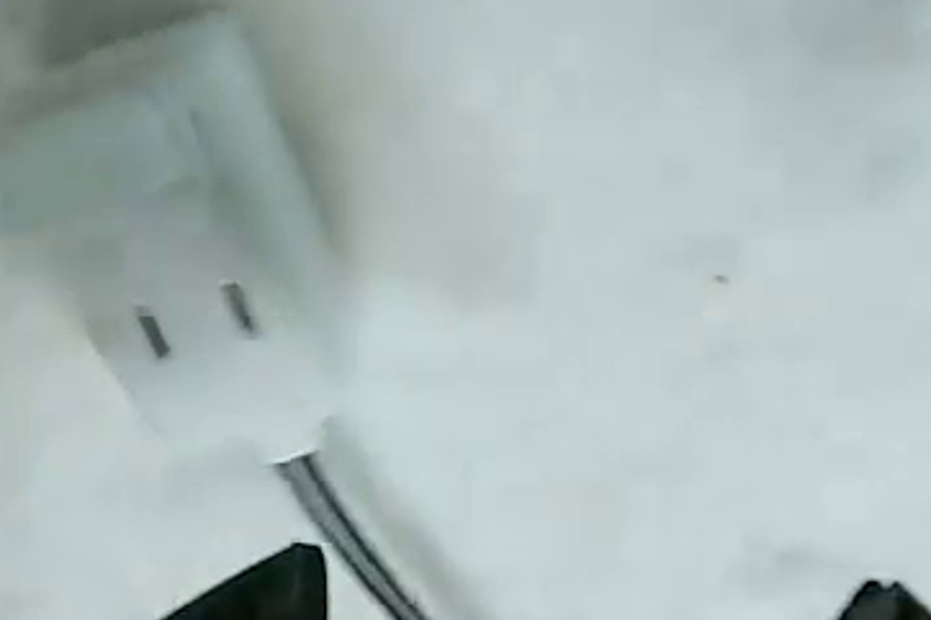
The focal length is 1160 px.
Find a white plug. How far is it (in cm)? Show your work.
Position in the image: (147, 181)
Edge pixels: (79, 66), (238, 440)
Size in pixels = √((238 - 79)² + (440 - 66)²) = 406 px
Actual size ≈ 5.5 cm
Depth = focal length × actual size / size in pixels = 1160 × 5.5 / 406 = 15.7 cm
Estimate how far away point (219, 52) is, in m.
0.141
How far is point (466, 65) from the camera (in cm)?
14.3
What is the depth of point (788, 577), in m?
0.182
